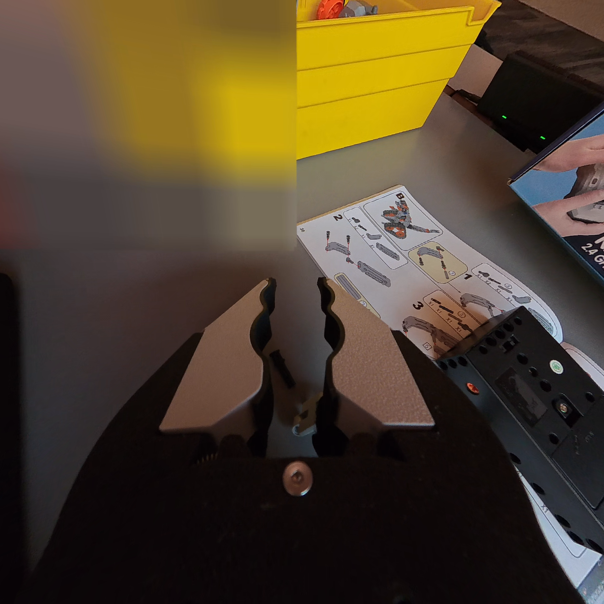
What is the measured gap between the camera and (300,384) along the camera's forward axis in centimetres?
15.6

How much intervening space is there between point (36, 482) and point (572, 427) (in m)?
0.27

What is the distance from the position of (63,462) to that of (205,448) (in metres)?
0.13

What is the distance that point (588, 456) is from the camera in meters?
0.12

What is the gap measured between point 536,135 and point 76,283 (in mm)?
487

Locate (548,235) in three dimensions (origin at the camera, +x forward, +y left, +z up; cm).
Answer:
(23.4, -22.7, 6.1)

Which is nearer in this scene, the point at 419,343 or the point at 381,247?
the point at 419,343

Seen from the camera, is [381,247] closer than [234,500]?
No

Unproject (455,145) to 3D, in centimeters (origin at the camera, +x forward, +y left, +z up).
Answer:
(29.3, -17.8, 18.1)

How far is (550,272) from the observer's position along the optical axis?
21.4cm

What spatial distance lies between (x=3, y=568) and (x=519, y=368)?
0.25 metres

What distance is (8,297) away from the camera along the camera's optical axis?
159mm

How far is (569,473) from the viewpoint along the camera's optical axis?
11.7 cm

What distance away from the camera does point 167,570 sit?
4.0 cm

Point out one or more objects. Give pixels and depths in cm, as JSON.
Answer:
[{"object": "grey table", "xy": [457, 170], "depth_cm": 27.2}, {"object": "instruction sheet", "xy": [392, 261], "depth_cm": 20.4}, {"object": "short black pin", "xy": [282, 367], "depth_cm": 15.7}, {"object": "bin", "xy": [376, 81], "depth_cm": 21.9}, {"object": "black holed box", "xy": [539, 392], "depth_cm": 13.1}, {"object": "blue carton", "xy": [572, 189], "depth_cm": 19.1}]

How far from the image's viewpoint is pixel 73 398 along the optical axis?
0.14 metres

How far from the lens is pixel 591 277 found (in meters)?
0.21

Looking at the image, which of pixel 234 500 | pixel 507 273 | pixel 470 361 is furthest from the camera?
pixel 507 273
